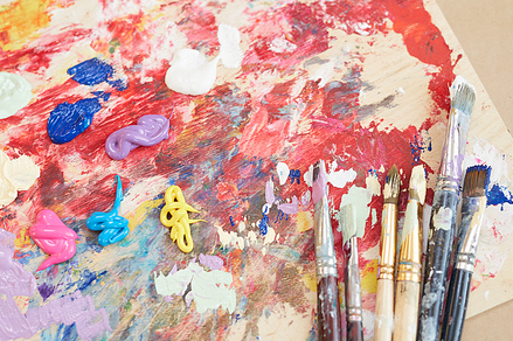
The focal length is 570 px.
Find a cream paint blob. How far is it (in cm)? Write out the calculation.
Pixel: (200, 287)
Opposite edges: (154, 277), (235, 296)
Size in pixels = sqrt((235 - 154)^2 + (296 - 277)^2) = 83 px
Actual size ≈ 5.3 cm
Depth = focal length * actual size / size in pixels = 570 * 5.3 / 83 = 36.4 cm
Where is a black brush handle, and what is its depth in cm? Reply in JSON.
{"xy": [330, 326], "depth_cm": 33.6}
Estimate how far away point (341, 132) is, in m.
0.408
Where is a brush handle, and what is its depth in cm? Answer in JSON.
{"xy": [383, 327], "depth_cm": 33.0}
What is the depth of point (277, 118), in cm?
41.3
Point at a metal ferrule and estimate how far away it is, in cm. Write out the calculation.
Pixel: (353, 282)
Opposite edges: (351, 237), (354, 320)
Size in pixels = sqrt((354 - 351)^2 + (320 - 237)^2) = 83 px
Actual size ≈ 5.1 cm
Depth = focal length * actual size / size in pixels = 570 * 5.1 / 83 = 35.0 cm
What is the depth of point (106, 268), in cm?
36.8
